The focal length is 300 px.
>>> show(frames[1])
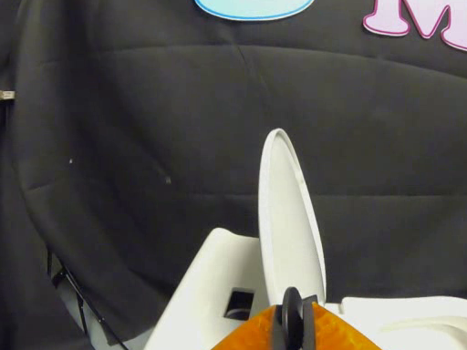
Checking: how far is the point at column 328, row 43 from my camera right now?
Approximately 23.3 inches

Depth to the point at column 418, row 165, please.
Approximately 25.9 inches

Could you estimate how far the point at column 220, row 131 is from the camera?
Approximately 26.9 inches

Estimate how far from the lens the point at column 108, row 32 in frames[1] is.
Approximately 24.5 inches

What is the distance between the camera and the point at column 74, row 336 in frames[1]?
Approximately 37.3 inches

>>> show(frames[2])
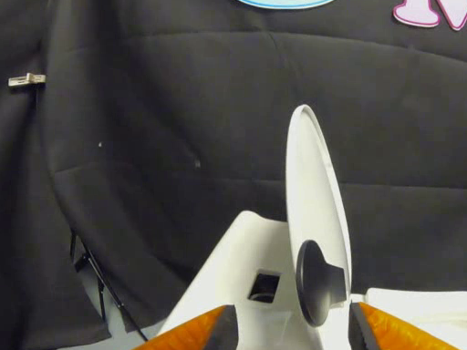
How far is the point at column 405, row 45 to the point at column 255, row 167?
Approximately 19.5 inches

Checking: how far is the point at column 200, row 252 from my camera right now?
Approximately 34.9 inches

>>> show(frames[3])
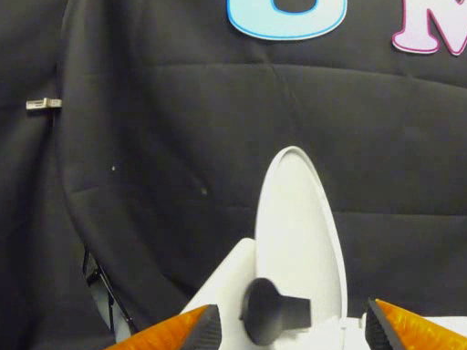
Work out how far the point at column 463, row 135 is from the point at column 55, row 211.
Approximately 48.2 inches

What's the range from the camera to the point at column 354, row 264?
Approximately 28.9 inches

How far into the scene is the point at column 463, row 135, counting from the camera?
Approximately 22.2 inches

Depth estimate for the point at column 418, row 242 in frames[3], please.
Approximately 26.2 inches

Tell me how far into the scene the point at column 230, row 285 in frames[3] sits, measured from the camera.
Approximately 16.2 inches

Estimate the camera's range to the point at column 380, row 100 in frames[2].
Approximately 23.8 inches

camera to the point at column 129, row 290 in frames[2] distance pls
Approximately 40.3 inches

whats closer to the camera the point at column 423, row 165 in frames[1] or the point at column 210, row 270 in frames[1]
The point at column 210, row 270 in frames[1]

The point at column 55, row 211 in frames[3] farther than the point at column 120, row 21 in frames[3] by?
Approximately 5.9 inches

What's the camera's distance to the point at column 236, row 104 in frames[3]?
Approximately 27.6 inches

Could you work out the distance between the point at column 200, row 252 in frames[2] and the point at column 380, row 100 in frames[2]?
Approximately 27.6 inches

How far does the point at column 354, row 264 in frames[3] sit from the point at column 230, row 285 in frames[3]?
Approximately 18.6 inches

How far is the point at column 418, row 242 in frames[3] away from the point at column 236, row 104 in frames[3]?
Approximately 24.8 inches

